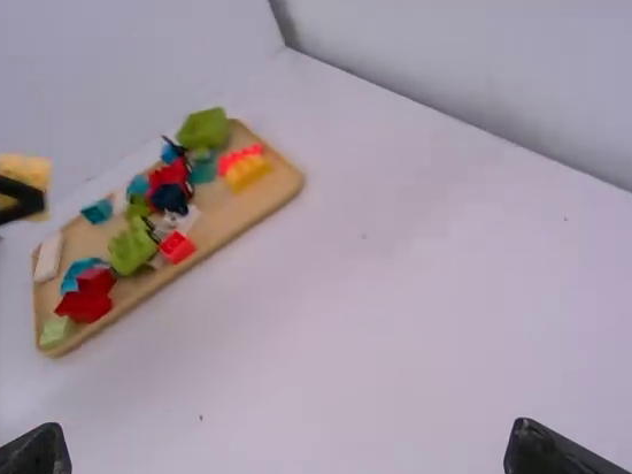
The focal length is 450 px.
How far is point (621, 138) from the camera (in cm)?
37.2
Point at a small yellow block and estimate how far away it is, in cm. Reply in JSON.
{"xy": [252, 167], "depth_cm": 57.5}
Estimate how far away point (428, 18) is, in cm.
49.0
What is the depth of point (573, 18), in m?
0.347
